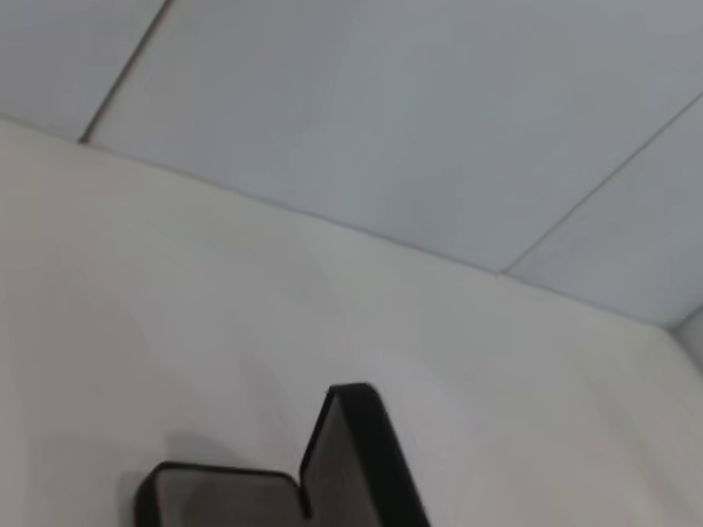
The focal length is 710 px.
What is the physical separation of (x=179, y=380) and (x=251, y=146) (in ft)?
0.510

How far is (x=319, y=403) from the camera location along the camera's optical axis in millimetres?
351

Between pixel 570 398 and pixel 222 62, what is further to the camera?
pixel 570 398

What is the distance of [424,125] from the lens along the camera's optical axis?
1.450ft

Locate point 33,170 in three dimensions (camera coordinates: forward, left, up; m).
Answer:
(0.333, 0.148, 0.043)

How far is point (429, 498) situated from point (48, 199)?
232 mm

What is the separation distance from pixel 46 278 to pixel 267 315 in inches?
4.56

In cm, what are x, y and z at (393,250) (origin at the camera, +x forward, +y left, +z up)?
(52.0, -3.0, 1.0)

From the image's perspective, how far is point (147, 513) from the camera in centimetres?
24.4

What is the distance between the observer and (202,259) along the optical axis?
14.51 inches

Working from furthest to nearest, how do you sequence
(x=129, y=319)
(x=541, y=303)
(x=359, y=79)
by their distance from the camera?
(x=541, y=303)
(x=359, y=79)
(x=129, y=319)

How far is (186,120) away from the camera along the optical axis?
37.7 centimetres

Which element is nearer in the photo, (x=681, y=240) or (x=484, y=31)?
(x=484, y=31)

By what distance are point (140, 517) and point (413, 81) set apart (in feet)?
0.904

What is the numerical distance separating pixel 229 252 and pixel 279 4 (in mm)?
130

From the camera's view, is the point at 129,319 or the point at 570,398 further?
the point at 570,398

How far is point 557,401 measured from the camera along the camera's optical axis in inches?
21.00

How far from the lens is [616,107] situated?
504 mm

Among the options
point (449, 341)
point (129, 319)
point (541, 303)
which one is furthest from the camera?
point (541, 303)

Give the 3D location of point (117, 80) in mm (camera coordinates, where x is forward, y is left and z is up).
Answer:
(350, 114, 90)

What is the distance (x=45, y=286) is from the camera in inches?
11.40

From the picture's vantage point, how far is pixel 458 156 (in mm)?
475

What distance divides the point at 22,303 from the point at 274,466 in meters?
0.121
